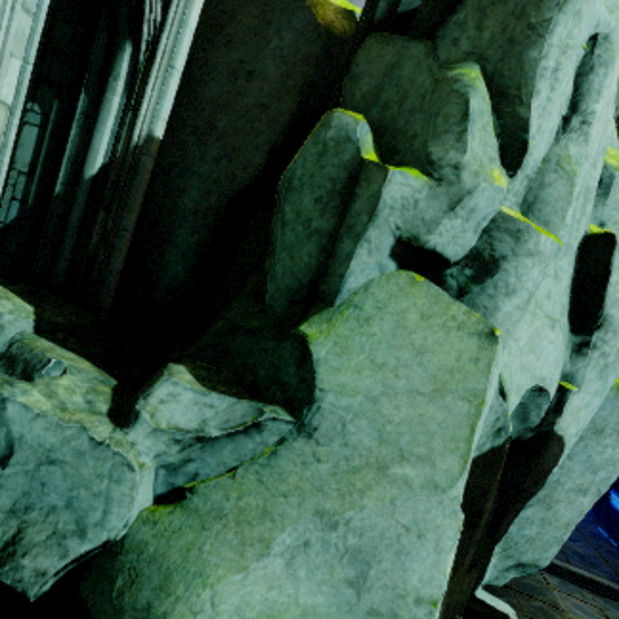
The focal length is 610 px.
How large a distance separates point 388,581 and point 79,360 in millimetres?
4254

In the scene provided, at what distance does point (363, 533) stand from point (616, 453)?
19.6 feet

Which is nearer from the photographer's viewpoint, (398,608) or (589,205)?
(398,608)

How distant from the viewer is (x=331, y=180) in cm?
645

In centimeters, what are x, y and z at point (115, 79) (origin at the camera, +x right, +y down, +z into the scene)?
(-257, -293, 830)

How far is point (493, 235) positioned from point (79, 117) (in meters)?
5.68

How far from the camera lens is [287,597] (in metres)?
5.18

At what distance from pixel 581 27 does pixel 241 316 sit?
4.26 m

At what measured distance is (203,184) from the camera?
894 cm

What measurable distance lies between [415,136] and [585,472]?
612cm

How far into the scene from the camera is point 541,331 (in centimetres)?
764

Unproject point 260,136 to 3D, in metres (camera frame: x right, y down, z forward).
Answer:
(-0.72, -2.31, 8.87)

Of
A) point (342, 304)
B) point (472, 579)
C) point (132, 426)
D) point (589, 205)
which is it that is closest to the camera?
point (132, 426)

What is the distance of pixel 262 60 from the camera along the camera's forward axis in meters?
9.25

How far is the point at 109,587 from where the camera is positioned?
5.27 metres

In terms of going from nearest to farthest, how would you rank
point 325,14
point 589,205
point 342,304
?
point 342,304 → point 589,205 → point 325,14

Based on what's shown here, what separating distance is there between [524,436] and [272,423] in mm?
4119

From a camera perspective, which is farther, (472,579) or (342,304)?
(472,579)

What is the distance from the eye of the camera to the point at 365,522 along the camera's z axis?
5.32 metres

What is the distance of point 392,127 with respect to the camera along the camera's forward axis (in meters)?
6.62

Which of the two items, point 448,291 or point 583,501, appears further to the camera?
point 583,501

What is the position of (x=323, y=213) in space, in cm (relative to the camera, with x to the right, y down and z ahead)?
(11, -93, 647)

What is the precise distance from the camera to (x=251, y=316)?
6.79 metres
